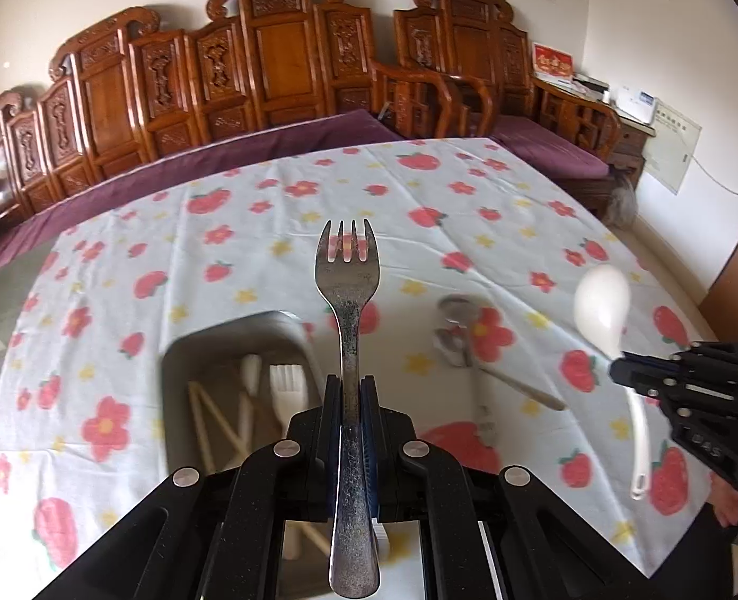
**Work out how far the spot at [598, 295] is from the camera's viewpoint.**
Its depth is about 18.0 centimeters.

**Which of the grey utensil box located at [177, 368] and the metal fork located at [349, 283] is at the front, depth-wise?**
The metal fork is closer to the camera.

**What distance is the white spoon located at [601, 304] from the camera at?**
About 17.7 centimeters from the camera.

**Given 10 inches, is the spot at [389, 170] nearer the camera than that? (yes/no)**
No

